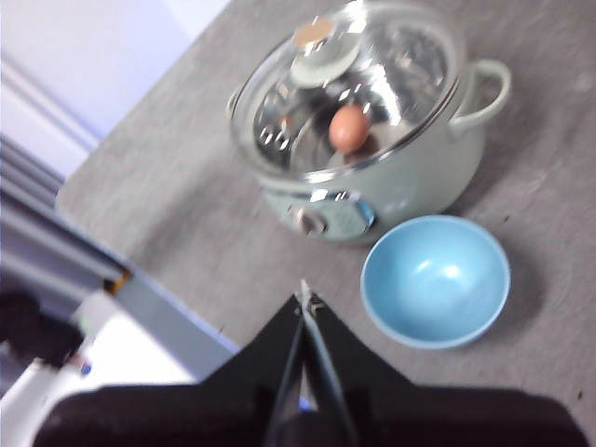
to get centred horizontally in the frame, the bowl seen at (435, 279) needs to go left.
In image terms, the vertical direction the brown egg must move to reach the lid is up.
Along the image's vertical axis, the bowl seen at (435, 279) is displaced from the brown egg in this direction: down.
